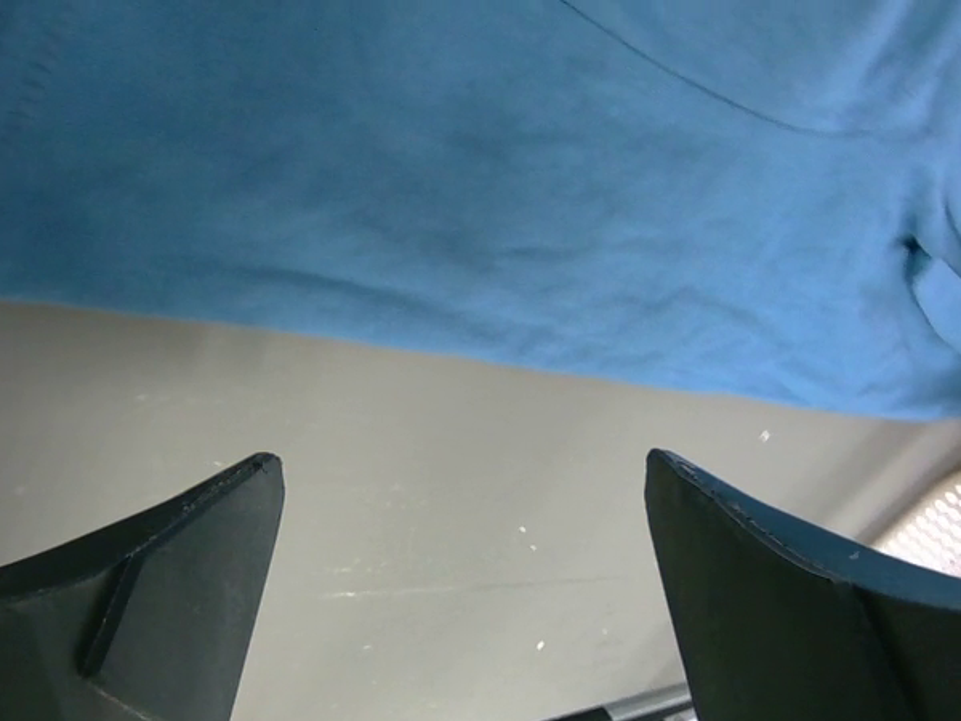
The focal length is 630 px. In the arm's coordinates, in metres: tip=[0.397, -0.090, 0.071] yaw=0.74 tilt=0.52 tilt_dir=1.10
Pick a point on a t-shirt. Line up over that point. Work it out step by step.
T-shirt: pixel (699, 196)
Spot straight below the gripper: (378, 352)
Offset right in the image ≈ 0.111 m
Offset up in the image ≈ 0.027 m
Image right, in the arm's axes = (cos(yaw), sin(yaw)) = (cos(0.74), sin(0.74)) = (0.738, 0.674)
Image up, in the arm's axes = (-sin(yaw), cos(yaw)) = (-0.674, 0.738)
Move = offset right * image right + offset up * image up = 0.111 * (0.738, 0.674) + 0.027 * (-0.674, 0.738) = (0.064, 0.095) m
New position = tip + move = (0.397, -0.090) + (0.064, 0.095) = (0.461, 0.005) m
Distance to move = sqrt(0.064^2 + 0.095^2) = 0.115 m
Already lined up (within 0.02 m)? 0.115 >= 0.02, so no
